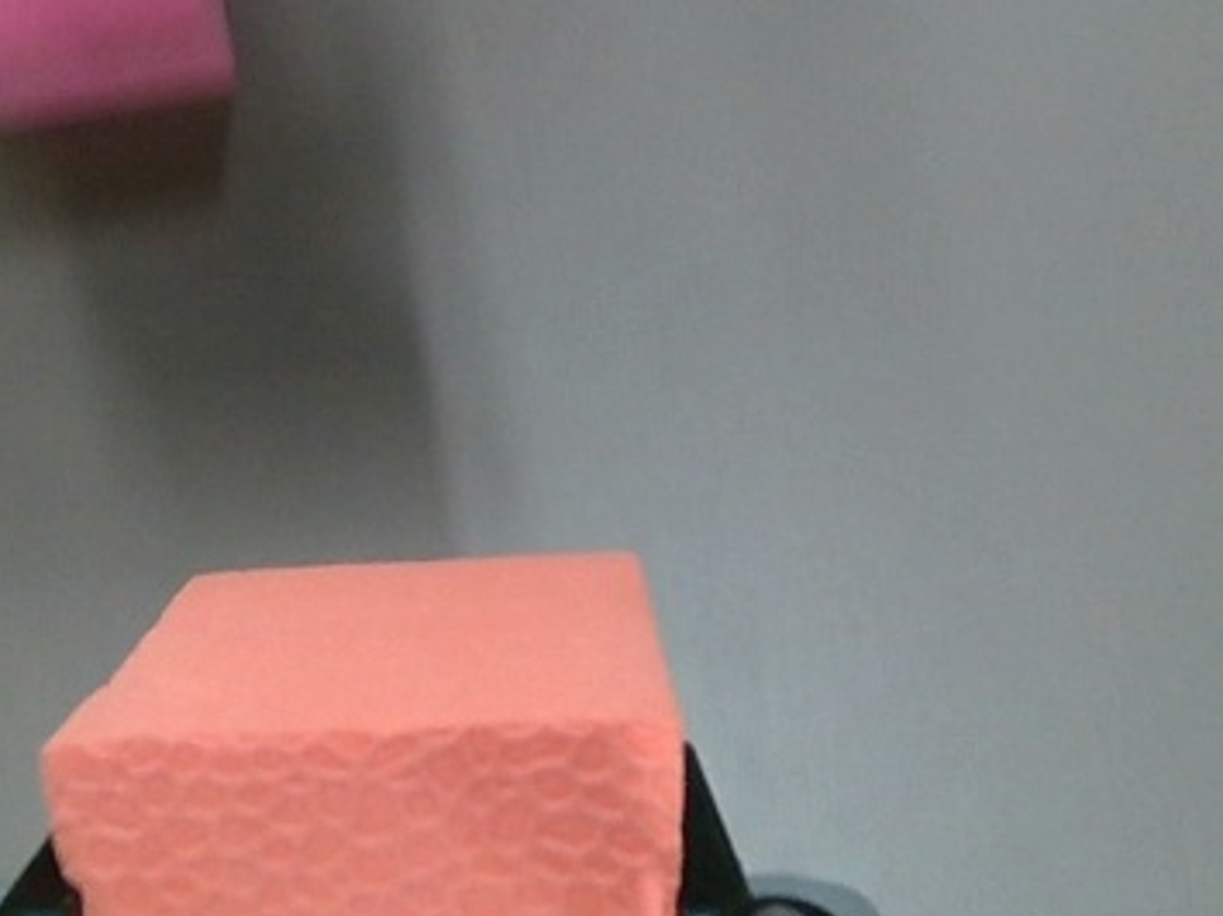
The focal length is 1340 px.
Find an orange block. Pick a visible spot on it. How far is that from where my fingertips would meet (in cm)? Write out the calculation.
Where the fingertips would meet: pixel (402, 793), depth ≈ 16.4 cm
Orange block: pixel (363, 804), depth ≈ 11.6 cm
Ahead = object depth − fingertip depth = 11.6 − 16.4 = -4.8 cm
Right of the fingertips ≈ 0.0 cm
Down from the fingertips ≈ -1.6 cm
Total distance = √(ahead² + right² + down²) = √((-4.8)² + 0.0² + (-1.6)²) = 5.1 cm
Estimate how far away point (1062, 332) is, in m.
0.320
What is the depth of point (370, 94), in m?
0.318
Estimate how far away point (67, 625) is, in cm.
30.7
